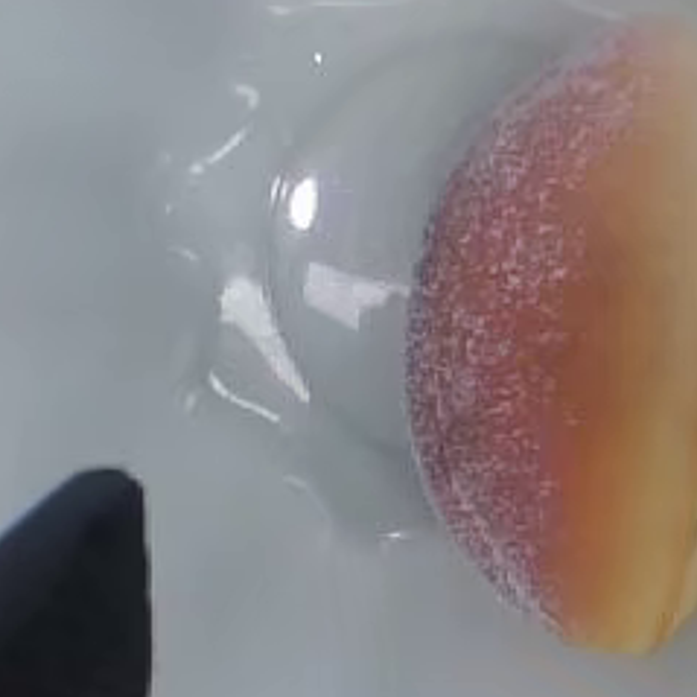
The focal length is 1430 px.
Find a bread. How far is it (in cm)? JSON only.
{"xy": [581, 281], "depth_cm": 24.1}
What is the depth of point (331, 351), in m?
0.301
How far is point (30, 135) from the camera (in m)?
0.264
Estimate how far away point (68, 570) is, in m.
0.100
